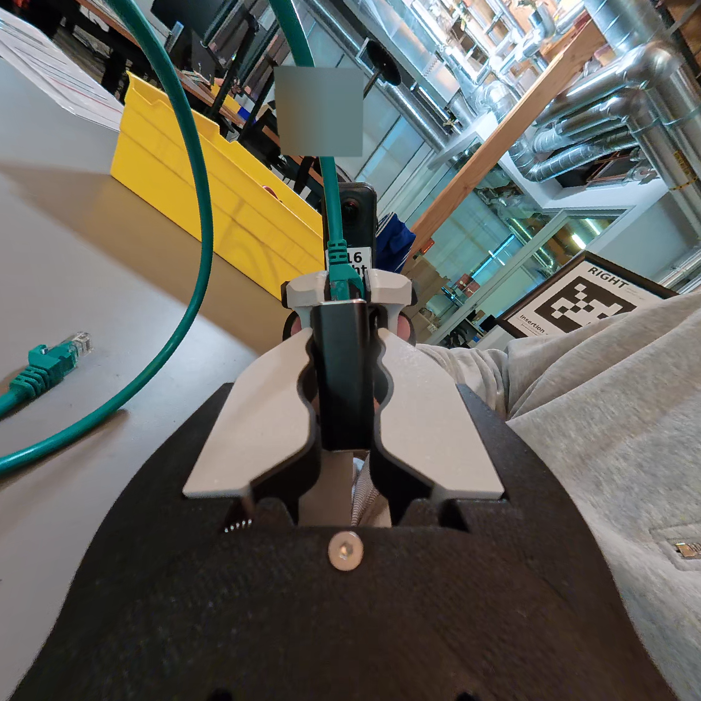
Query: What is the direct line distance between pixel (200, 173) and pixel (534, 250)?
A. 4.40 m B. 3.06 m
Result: A
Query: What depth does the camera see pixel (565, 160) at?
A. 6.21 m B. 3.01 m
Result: B
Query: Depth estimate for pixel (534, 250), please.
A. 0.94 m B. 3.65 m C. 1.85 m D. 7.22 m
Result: B
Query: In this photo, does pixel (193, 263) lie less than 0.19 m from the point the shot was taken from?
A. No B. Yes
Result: A
